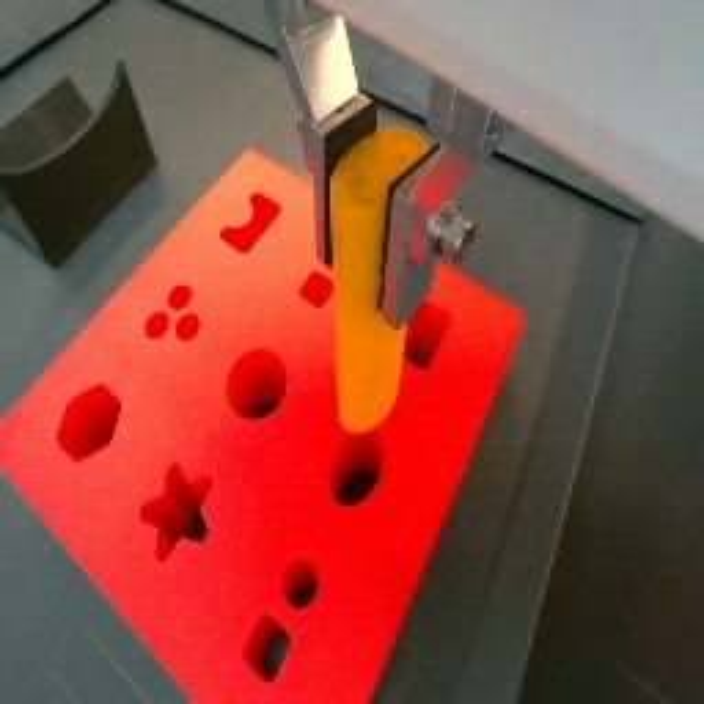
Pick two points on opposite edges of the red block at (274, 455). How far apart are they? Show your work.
Physical size ≈ 22.6 cm
Opposite edges: (79, 339), (431, 549)
Size in the image = √((431 - 79)² + (549 - 339)²) = 410 px
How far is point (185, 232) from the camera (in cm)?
30.0
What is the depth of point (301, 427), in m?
0.237
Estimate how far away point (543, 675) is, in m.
0.215
